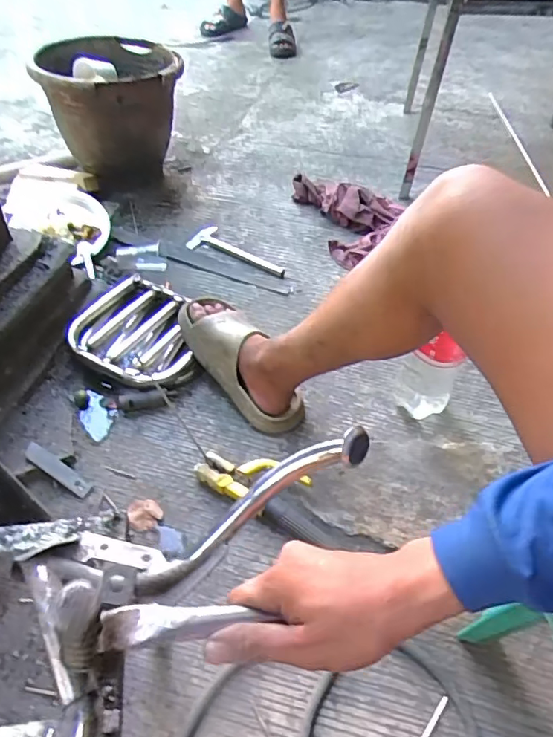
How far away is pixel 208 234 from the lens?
1260mm

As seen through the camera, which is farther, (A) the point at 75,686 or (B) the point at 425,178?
(B) the point at 425,178

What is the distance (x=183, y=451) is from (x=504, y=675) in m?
0.538

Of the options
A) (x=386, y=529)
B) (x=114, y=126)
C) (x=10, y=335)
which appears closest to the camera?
(x=386, y=529)

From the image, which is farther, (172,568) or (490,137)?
(490,137)

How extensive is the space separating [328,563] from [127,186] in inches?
50.18

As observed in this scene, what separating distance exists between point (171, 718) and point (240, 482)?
30.8 cm

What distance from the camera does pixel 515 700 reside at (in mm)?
639

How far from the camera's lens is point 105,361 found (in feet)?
3.018

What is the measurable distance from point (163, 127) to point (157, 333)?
1.943 ft

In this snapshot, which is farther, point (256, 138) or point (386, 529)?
point (256, 138)

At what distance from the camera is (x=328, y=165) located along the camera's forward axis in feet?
4.935

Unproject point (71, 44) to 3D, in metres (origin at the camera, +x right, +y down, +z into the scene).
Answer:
(-0.513, -0.811, 1.323)

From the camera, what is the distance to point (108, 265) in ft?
3.840

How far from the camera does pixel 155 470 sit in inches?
32.78

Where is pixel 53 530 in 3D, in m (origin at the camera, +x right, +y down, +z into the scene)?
(-0.194, 0.141, 0.461)

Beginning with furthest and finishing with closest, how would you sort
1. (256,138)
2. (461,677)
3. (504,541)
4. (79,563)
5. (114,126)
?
(256,138), (114,126), (461,677), (79,563), (504,541)

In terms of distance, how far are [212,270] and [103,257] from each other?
24.7cm

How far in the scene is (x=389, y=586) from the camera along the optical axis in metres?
0.337

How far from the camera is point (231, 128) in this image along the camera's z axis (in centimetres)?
172.3

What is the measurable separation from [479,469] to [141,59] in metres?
1.315

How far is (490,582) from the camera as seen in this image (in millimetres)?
319

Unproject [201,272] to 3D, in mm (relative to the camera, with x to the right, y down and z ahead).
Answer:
(-169, -215, 1179)
